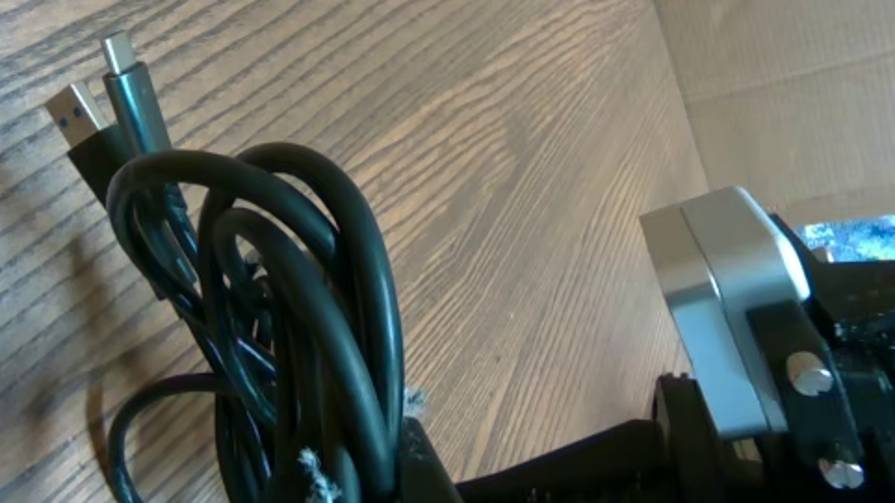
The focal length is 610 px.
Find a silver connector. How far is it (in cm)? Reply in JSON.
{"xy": [73, 108], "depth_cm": 14.3}
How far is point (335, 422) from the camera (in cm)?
7.7
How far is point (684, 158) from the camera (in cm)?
78.7
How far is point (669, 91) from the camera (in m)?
0.78
